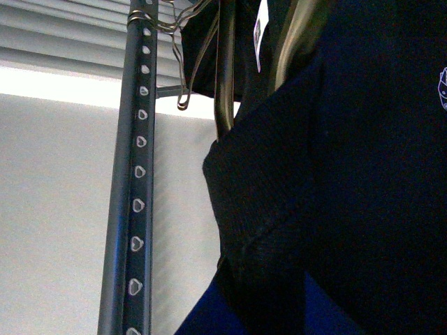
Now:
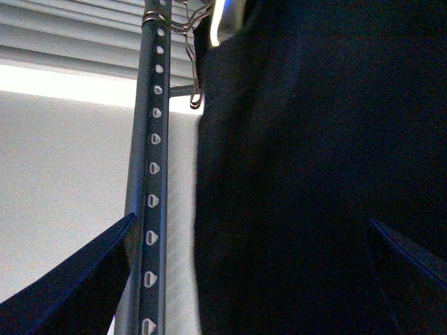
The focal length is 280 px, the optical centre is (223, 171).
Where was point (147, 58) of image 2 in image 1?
[133, 59]
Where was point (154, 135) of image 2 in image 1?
[137, 137]
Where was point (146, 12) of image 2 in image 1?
[131, 11]
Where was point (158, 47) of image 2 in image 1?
[144, 47]
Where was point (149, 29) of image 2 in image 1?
[134, 29]
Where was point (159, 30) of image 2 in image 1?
[145, 29]
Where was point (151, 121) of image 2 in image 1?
[135, 122]
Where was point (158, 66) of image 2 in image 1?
[143, 67]
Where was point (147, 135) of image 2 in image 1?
[131, 137]
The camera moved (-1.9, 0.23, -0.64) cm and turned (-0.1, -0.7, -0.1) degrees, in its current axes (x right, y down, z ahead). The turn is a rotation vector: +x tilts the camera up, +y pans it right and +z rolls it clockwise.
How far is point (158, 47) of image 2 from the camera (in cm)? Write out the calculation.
In image 1: (144, 47)
Lens distortion: small
Corrected for the turn = (144, 47) rotated by (0.1, 0.7, 0.1) degrees = (148, 47)
Parallax in x = 148 - 158 = -10 px
Pixels from centre = 148 - 223 = -75 px
Depth = (focal length · move right - pixels from centre · move ahead) / parallax = (280 · (-1.9) - (-75) · (-0.64)) / (-10) = (-532 - 48) / (-10) = -580 / (-10) = 58.0 cm
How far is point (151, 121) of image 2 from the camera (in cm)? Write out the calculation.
In image 1: (135, 122)
Lens distortion: small
Corrected for the turn = (135, 122) rotated by (0.1, 0.7, 0.1) degrees = (139, 122)
Parallax in x = 139 - 151 = -12 px
Pixels from centre = 139 - 223 = -84 px
Depth = (focal length · move right - pixels from centre · move ahead) / parallax = (280 · (-1.9) - (-84) · (-0.64)) / (-12) = (-532 - 53.76) / (-12) = -585.76 / (-12) = 48.8 cm
